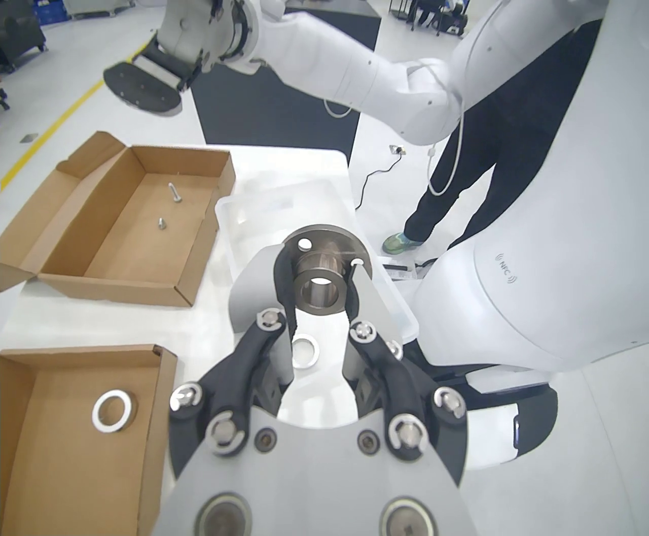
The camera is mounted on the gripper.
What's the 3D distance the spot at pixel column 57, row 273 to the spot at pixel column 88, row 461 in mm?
273 mm.

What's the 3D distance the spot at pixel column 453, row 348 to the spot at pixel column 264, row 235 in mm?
373 mm.

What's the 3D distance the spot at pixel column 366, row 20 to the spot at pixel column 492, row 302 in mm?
1050 mm.

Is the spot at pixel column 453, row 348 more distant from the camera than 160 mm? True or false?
True.

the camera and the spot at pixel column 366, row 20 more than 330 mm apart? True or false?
True.

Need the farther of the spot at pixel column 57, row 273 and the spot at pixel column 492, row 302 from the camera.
The spot at pixel column 57, row 273.

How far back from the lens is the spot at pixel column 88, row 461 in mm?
264 mm.

